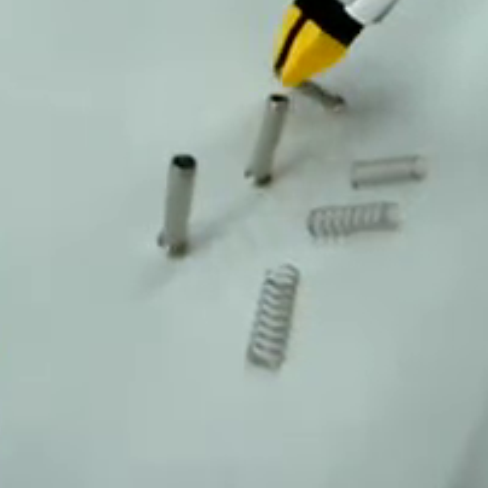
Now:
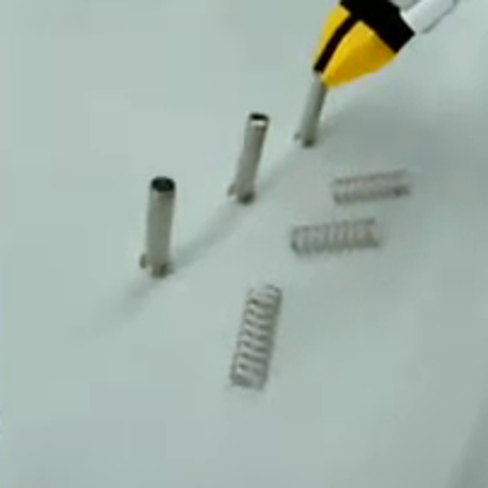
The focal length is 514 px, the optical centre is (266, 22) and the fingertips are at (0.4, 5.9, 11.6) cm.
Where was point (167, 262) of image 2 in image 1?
[186, 241]
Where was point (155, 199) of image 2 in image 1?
[176, 176]
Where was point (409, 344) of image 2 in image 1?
[425, 326]
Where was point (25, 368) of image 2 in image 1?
[41, 350]
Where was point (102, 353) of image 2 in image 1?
[119, 334]
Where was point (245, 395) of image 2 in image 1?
[261, 376]
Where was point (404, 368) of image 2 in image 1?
[420, 350]
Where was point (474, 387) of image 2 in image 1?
[487, 372]
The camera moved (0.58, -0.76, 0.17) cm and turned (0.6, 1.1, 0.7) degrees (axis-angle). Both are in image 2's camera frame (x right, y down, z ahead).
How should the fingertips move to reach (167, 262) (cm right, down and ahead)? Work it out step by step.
Same point in image 1: (186, 241)
Lens distortion: too large to triangulate
Depth by eye ≈ 23.0 cm
Right of the camera ≈ -4.9 cm
Down from the camera ≈ 11.8 cm
Offset = (right, down, depth) - fingertips = (-4.9, 11.8, 23.0) - (0.4, 5.9, 11.6) = (-5.3, 5.9, 11.4) cm
Between the fingers? no
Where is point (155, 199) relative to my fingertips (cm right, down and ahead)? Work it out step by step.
Same point in image 1: (176, 176)
Lens distortion: too large to triangulate
Depth by eye ≈ 20.7 cm
Right of the camera ≈ -4.7 cm
Down from the camera ≈ 7.6 cm
Offset = (right, down, depth) - fingertips = (-4.7, 7.6, 20.7) - (0.4, 5.9, 11.6) = (-5.1, 1.7, 9.1) cm
Between the fingers? no
